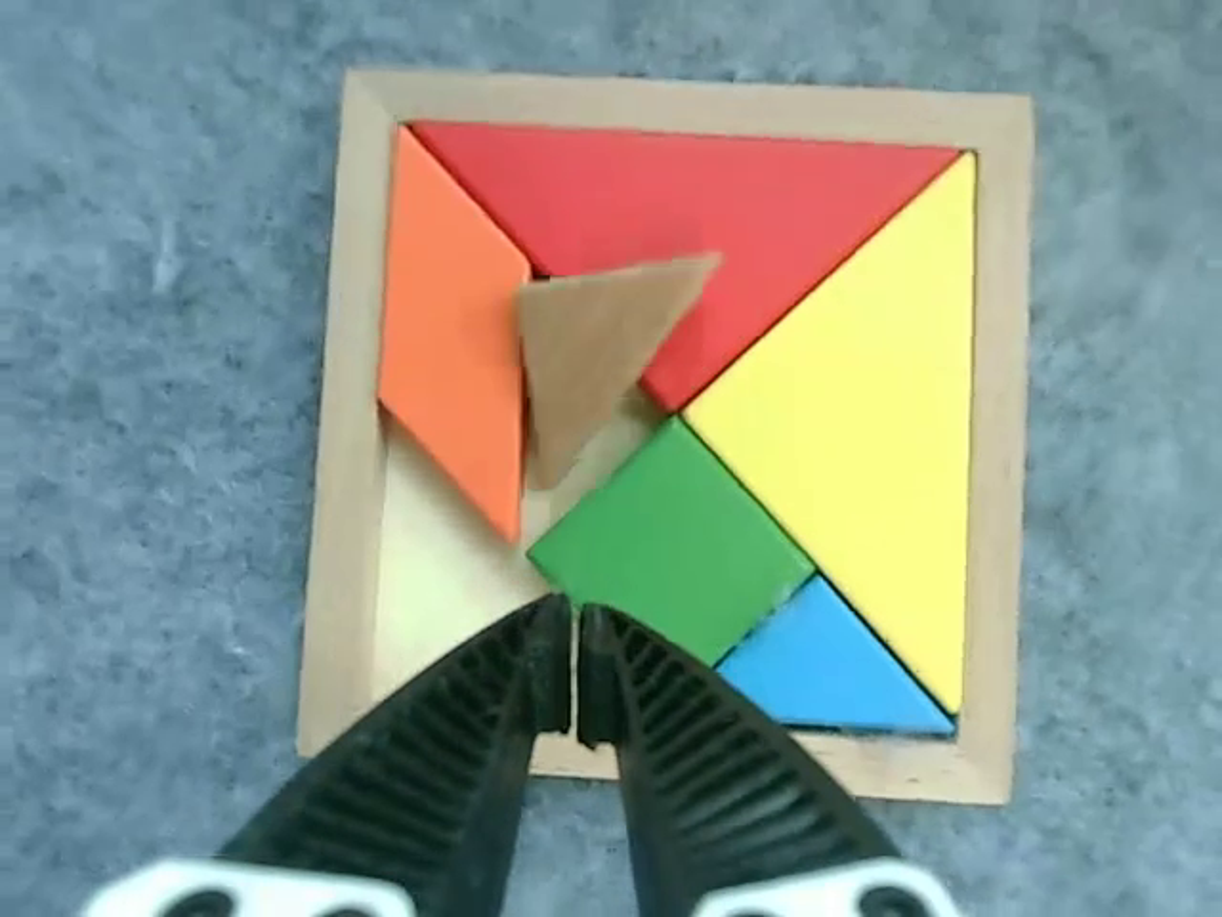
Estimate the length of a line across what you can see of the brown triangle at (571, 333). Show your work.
Real size ~ 2.5 cm
Endpoints: (518, 295), (637, 381)
Size in pixels = sqrt((637 - 518)**2 + (381 - 295)**2) = 147 px
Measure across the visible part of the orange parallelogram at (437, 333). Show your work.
Real size ~ 2.4 cm
Endpoints: (382, 330), (517, 338)
Size in pixels = sqrt((517 - 382)**2 + (338 - 330)**2) = 135 px
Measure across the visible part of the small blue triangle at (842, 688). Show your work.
Real size ~ 1.9 cm
Endpoints: (800, 727), (885, 650)
Size in pixels = sqrt((885 - 800)**2 + (727 - 650)**2) = 115 px
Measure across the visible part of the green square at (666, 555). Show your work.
Real size ~ 3.5 cm
Endpoints: (603, 486), (742, 637)
Size in pixels = sqrt((742 - 603)**2 + (637 - 486)**2) = 205 px
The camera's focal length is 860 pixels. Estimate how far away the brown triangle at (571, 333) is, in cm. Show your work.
Distance = focal length * real size / size in pixels = 860 * 2.5 / 147 = 14.6 cm
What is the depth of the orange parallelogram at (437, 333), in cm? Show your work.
Distance = focal length * real size / size in pixels = 860 * 2.4 / 135 = 15.3 cm
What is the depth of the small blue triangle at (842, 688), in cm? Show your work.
Distance = focal length * real size / size in pixels = 860 * 1.9 / 115 = 14.2 cm
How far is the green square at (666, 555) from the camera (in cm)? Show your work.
Distance = focal length * real size / size in pixels = 860 * 3.5 / 205 = 14.7 cm
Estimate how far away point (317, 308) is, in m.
0.158
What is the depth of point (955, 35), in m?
0.161
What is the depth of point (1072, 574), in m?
0.155
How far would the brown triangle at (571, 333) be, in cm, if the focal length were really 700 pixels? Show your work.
Distance = focal length * real size / size in pixels = 700 * 2.5 / 147 = 11.9 cm
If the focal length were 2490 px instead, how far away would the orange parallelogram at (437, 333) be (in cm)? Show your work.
Distance = focal length * real size / size in pixels = 2490 * 2.4 / 135 = 44.3 cm
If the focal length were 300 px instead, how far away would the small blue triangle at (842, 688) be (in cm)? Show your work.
Distance = focal length * real size / size in pixels = 300 * 1.9 / 115 = 5.0 cm
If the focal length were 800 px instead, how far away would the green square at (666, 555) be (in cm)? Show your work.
Distance = focal length * real size / size in pixels = 800 * 3.5 / 205 = 13.7 cm
